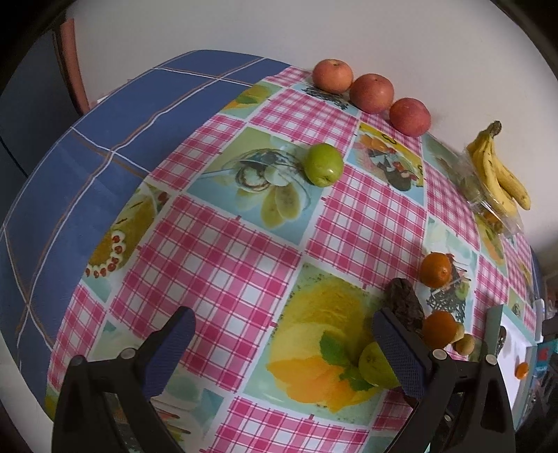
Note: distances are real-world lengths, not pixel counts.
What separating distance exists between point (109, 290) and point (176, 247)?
2.94 inches

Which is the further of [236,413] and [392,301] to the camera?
[392,301]

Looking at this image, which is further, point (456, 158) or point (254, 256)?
point (456, 158)

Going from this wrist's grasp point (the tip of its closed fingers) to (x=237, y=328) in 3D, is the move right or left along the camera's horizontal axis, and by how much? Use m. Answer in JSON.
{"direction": "left", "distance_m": 0.033}

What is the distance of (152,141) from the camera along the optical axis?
20.1 cm

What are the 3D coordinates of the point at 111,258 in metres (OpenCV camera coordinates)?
(-0.152, 0.012, 0.145)

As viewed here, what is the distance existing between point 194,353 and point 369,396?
0.489 ft

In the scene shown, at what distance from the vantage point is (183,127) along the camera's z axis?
0.22m

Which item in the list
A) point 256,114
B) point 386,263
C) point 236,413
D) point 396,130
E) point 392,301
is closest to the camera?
point 236,413

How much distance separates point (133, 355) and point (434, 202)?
0.33 m

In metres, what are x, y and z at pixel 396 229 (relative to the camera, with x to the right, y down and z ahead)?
(0.123, -0.017, 0.208)

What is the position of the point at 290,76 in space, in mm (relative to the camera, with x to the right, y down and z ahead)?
(15, -321, 315)

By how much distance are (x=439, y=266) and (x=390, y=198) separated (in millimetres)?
97

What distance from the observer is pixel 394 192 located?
22.6 centimetres

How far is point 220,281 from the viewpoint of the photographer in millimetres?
159

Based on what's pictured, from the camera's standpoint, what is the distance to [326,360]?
5.84 inches

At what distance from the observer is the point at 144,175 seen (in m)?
0.18

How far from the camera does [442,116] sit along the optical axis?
0.955 feet

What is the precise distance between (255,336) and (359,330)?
0.09 meters

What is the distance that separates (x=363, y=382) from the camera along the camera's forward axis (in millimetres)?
144

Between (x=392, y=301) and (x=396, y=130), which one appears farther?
(x=396, y=130)

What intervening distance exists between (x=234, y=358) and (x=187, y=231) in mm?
108

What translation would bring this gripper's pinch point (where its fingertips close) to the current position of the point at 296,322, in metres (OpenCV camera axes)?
(0.011, 0.025, 0.026)

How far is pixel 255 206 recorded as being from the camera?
18.8 cm

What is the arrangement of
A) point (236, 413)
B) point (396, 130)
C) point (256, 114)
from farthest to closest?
point (396, 130) > point (256, 114) > point (236, 413)

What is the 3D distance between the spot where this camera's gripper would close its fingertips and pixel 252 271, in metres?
0.04

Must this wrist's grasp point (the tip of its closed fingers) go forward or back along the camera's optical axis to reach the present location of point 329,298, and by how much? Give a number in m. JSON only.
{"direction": "forward", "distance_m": 0.038}
